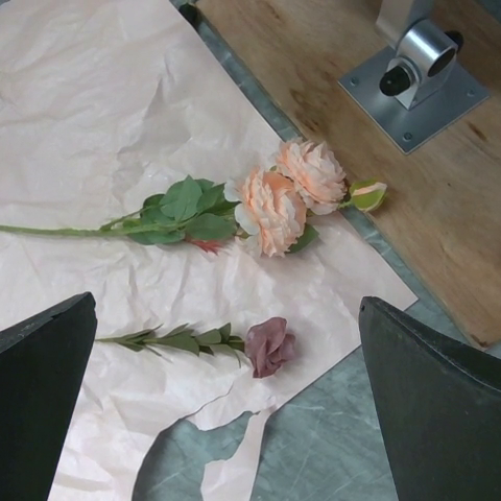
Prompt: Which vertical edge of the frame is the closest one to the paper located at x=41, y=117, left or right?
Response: left

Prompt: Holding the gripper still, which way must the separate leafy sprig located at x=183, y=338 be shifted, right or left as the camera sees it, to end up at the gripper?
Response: right

